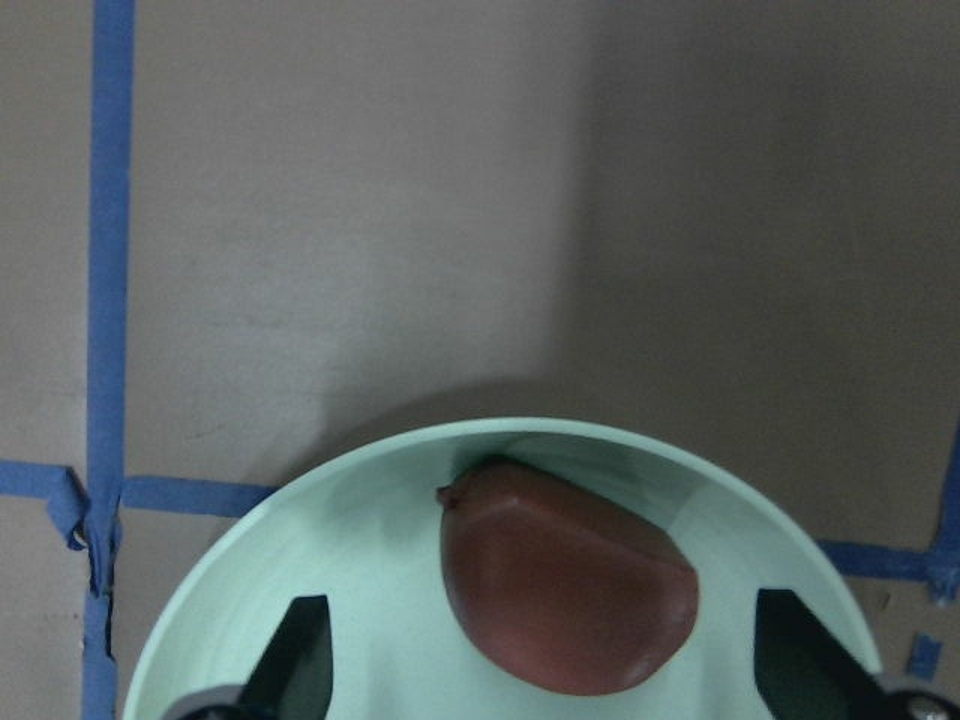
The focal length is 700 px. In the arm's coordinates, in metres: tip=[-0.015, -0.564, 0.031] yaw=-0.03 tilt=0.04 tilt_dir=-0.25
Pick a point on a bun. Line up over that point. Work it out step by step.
Bun: pixel (569, 599)
Where the gripper would land: (538, 612)
Gap right in the image ≈ 0.006 m
Gap up in the image ≈ 0.006 m
Image right, in the arm's axes = (cos(yaw), sin(yaw)) = (cos(-0.03), sin(-0.03)) = (1.000, -0.030)
Image up, in the arm's axes = (-sin(yaw), cos(yaw)) = (0.030, 1.000)
Move = gap right × image right + gap up × image up = 0.006 × (1.000, -0.030) + 0.006 × (0.030, 1.000) = (0.006, 0.006) m
Target = tip + move = (-0.015, -0.564) + (0.006, 0.006) = (-0.009, -0.558) m
Length of the move = √(0.006² + 0.006²) = 0.008 m
Lined up already (within 0.02 m)? 0.008 < 0.02, so yes
